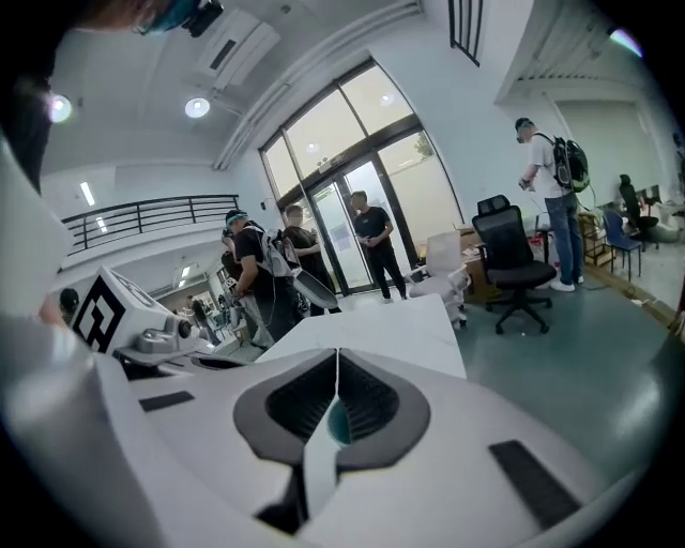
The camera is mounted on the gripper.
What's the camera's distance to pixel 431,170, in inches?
About 85.9 in
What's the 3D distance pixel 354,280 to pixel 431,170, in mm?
About 2559 mm
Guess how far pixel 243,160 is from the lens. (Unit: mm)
About 3626 mm
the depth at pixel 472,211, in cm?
About 185.0 cm
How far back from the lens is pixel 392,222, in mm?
About 2741 mm
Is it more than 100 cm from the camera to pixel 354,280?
Yes
